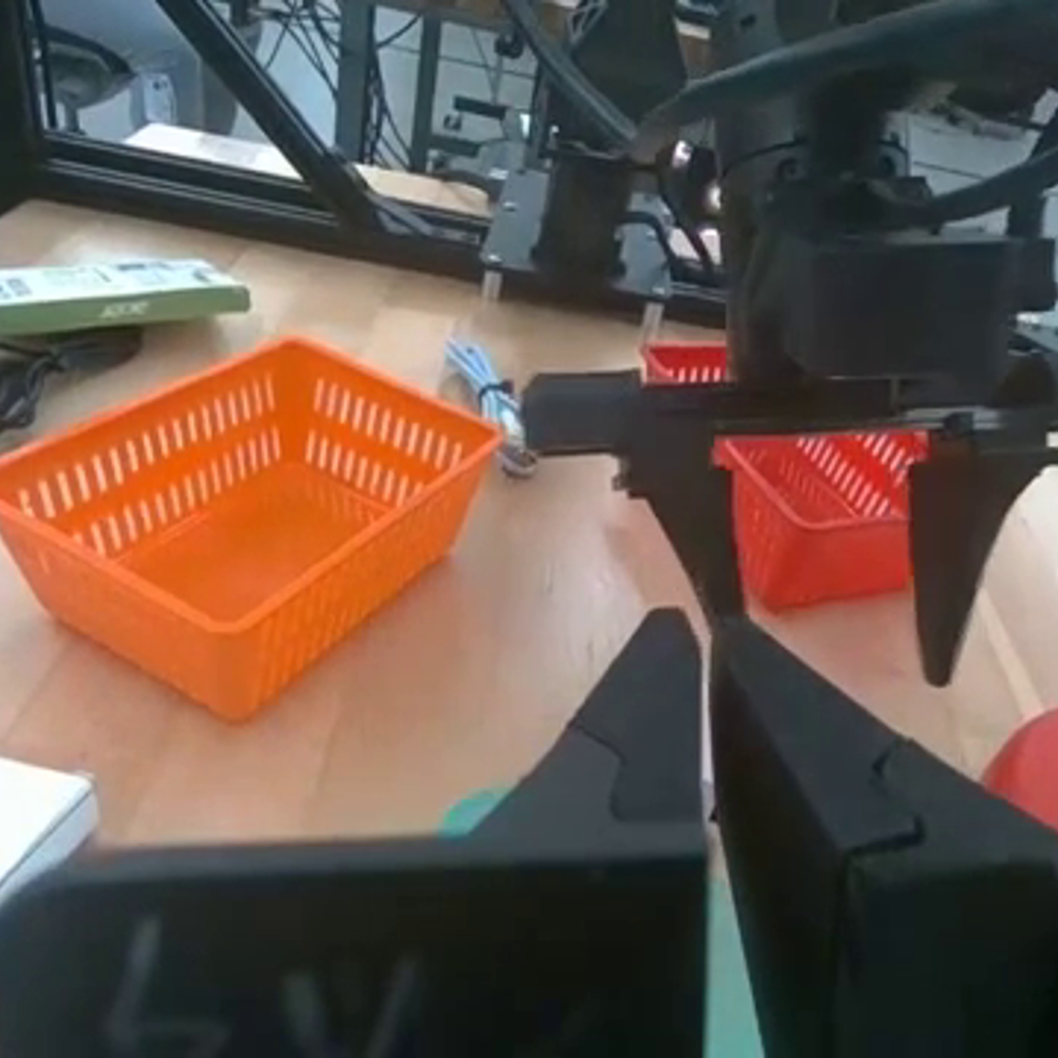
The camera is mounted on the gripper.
Prompt: The orange bin at (216, 524) width?
(1) 15.0 cm
(2) 25.1 cm
Response: (1) 15.0 cm

Prompt: How far does the orange bin at (216, 524) lie from the point of view of this shot?
(1) 38.5 cm
(2) 76.6 cm
Response: (1) 38.5 cm

